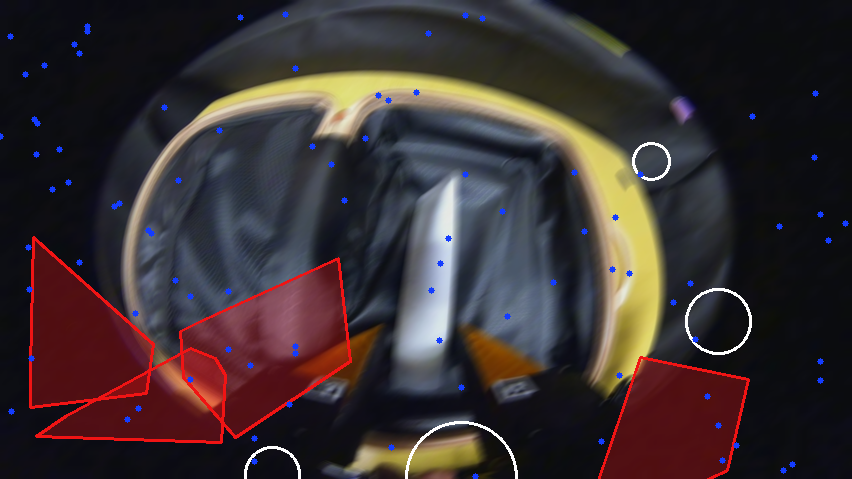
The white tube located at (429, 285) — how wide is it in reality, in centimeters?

3.2cm

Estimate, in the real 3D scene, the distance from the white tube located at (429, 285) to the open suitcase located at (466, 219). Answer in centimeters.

8.2cm

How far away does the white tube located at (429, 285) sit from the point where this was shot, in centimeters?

12.8cm

